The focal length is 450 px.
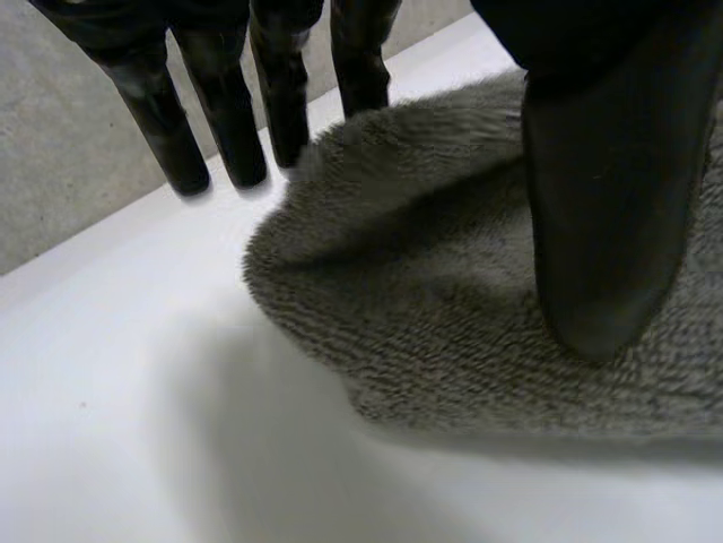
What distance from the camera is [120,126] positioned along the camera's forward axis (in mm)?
522

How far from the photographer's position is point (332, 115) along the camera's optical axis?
23.71 inches

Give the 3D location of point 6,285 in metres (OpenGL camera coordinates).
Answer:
(-0.359, -0.010, -0.443)

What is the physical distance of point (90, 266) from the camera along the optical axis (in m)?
0.399

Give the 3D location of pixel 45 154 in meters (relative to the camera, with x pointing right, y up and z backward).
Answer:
(-0.348, 0.133, -0.483)

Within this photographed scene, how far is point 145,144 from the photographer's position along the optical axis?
544 millimetres

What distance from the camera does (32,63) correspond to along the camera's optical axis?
0.459 m

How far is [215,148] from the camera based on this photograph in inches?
23.46

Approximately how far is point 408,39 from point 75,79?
528 mm

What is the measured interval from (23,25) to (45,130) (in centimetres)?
10.1

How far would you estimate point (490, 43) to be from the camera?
69.1cm

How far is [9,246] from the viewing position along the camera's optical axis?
1.569 feet

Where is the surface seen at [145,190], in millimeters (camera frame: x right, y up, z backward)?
(-273, 106, -555)

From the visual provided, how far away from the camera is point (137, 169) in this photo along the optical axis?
54.5 cm
